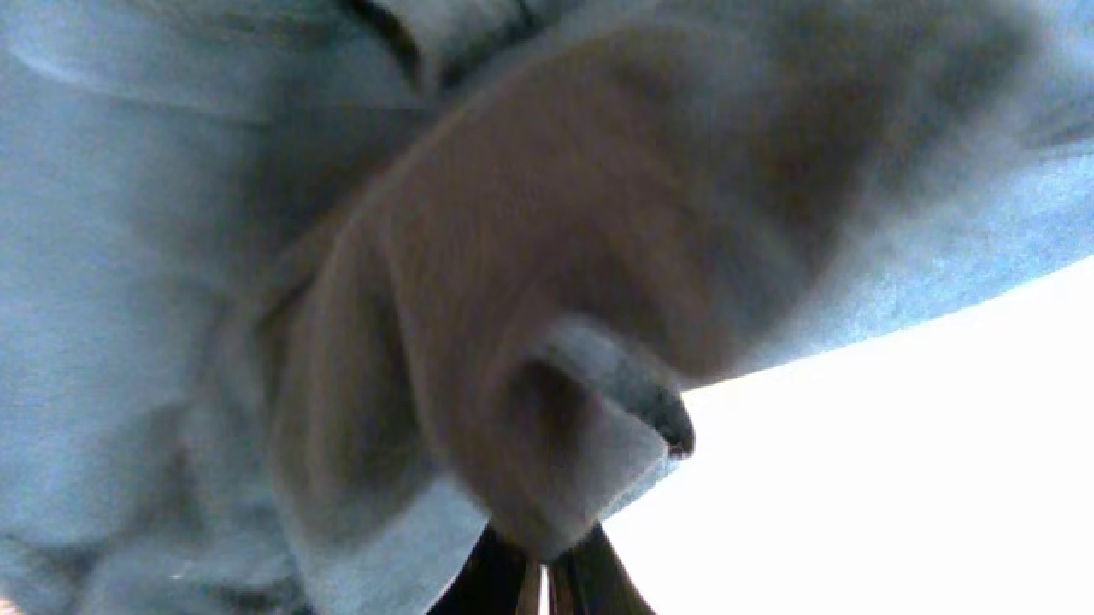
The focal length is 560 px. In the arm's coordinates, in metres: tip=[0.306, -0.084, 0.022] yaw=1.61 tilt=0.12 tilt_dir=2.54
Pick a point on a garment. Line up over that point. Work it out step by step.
Garment: pixel (192, 135)
Going straight down, the gripper lands at: (534, 406)
Offset right in the picture ≈ -0.063 m
Offset up in the picture ≈ 0.059 m
Picture right, in the arm's axes = (cos(yaw), sin(yaw)) = (cos(1.61), sin(1.61)) = (-0.039, 0.999)
Picture up, in the arm's axes = (-sin(yaw), cos(yaw)) = (-0.999, -0.039)
Move = offset right × picture right + offset up × picture up = -0.063 × (-0.039, 0.999) + 0.059 × (-0.999, -0.039) = (-0.056, -0.065) m
Goal = tip + move = (0.306, -0.084) + (-0.056, -0.065) = (0.250, -0.149) m
Distance to move = √((-0.056)² + (-0.065)²) = 0.086 m
Lined up before the move (within 0.02 m)? 0.086 ≥ 0.02, so no
